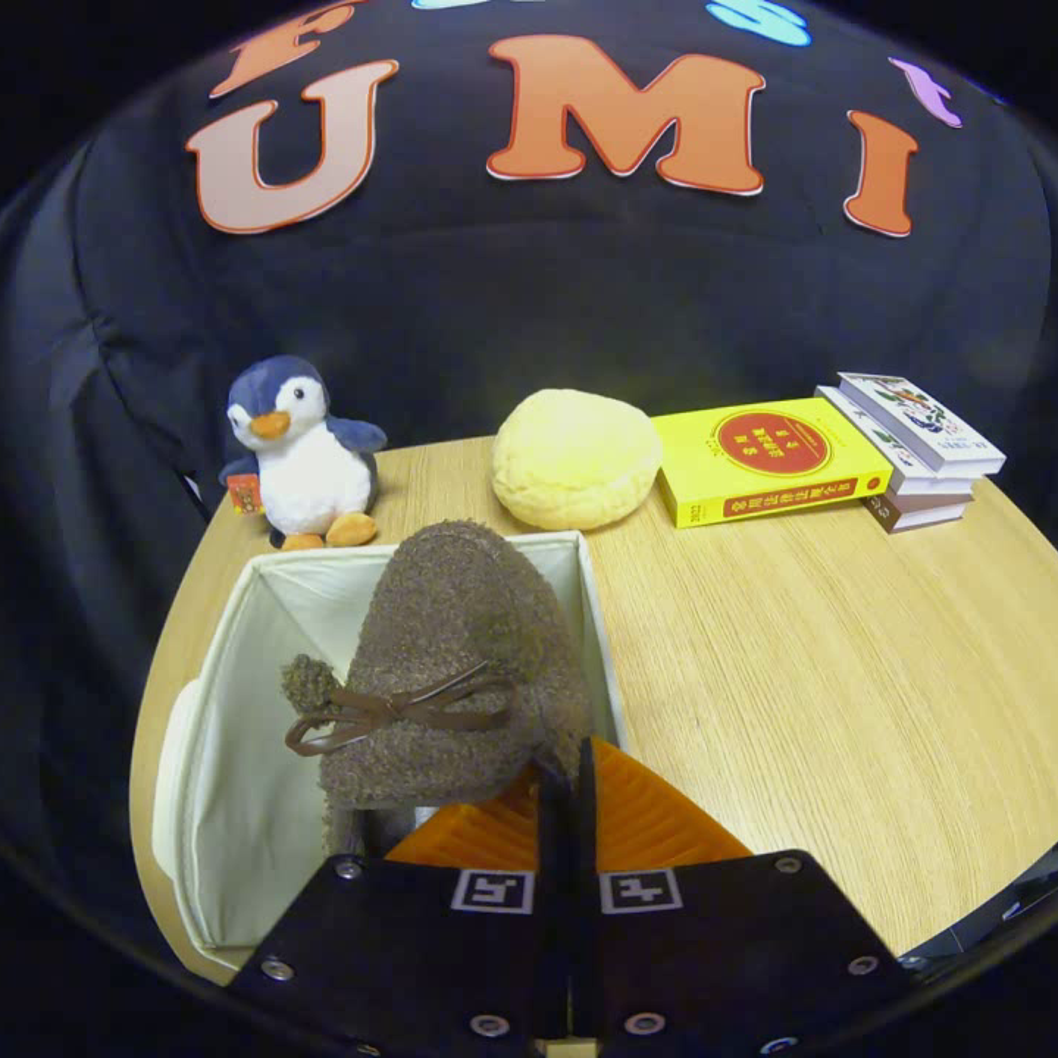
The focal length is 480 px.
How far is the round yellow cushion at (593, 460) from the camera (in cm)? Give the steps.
Physical size ~ 16.1 cm
Edges: (491, 457), (660, 463)
Size in pixels = sqrt((660 - 491)**2 + (463 - 457)**2) = 169 px
Distance from the camera = focal length * physical size / size in pixels = 480 * 16.1 / 169 = 45.7 cm
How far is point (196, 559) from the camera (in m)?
0.470
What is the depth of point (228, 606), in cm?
21.0
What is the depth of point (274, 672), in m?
0.236
